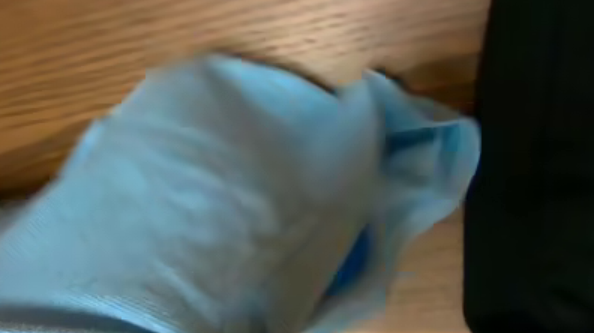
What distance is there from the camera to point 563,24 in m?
0.175

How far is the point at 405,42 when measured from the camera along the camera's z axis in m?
0.189

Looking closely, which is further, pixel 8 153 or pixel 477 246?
pixel 8 153

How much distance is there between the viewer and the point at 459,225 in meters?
0.204

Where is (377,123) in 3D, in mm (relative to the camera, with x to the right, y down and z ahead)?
(28, -15, 182)

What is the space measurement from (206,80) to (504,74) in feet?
0.359

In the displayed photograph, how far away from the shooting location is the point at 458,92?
0.624ft

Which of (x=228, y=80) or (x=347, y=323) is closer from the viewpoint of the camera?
(x=228, y=80)

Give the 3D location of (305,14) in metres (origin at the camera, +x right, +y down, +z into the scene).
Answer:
(0.002, -0.058, 0.192)

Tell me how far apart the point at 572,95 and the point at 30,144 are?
9.15 inches

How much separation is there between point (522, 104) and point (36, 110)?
0.687 ft

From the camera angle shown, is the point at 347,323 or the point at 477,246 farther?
the point at 347,323

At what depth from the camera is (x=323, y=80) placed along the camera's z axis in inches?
7.77

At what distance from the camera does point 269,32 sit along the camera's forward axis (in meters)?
0.196

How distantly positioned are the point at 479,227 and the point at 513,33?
72 millimetres

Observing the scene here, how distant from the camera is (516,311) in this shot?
0.670 feet

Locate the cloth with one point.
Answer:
(210, 236)

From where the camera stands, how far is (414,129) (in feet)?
0.611
